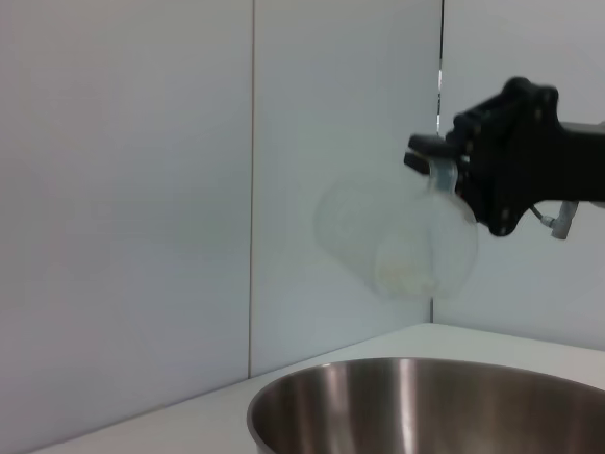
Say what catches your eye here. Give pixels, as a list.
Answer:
- tilted cup (402,238)

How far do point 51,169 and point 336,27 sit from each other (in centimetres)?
40.3

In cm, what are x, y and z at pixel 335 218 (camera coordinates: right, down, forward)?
(4.1, -1.1, 78.4)

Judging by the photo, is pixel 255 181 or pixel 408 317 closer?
pixel 255 181

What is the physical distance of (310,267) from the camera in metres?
0.75

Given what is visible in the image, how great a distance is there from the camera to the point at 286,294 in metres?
0.72

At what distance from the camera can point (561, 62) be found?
2.759 ft

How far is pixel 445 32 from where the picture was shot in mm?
941

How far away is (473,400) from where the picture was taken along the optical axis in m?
0.42

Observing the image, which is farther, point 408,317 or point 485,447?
point 408,317

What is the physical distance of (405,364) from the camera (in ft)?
1.43

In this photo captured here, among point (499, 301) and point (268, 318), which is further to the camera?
point (499, 301)

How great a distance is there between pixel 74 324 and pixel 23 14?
0.24m

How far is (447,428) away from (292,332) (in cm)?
33.3

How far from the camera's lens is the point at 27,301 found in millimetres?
485

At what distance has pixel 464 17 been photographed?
921 mm

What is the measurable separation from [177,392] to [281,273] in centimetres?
18.0

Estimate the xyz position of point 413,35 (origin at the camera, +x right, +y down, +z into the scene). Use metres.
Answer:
(0.154, -0.266, 0.890)
